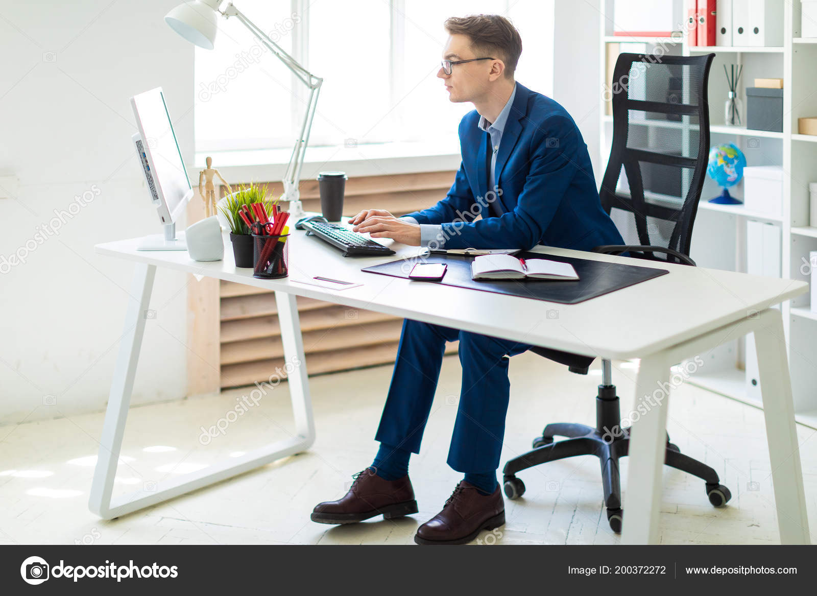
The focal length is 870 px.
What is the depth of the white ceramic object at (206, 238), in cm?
213.1
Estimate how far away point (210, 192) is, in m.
2.543
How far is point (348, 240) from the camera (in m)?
2.217
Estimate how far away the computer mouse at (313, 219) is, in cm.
250.2
